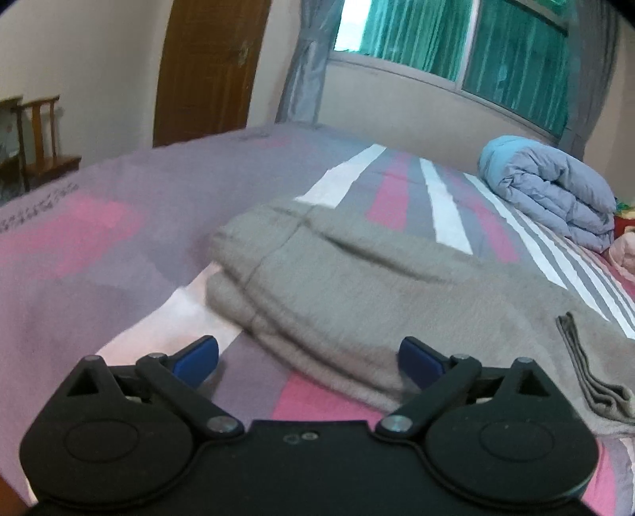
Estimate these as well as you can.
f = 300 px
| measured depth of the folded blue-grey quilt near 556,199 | 0.70 meters. |
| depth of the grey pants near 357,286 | 0.22 meters. |
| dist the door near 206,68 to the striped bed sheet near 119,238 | 1.98 meters. |
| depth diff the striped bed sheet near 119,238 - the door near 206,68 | -1.36 meters. |
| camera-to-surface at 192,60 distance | 1.57 meters. |
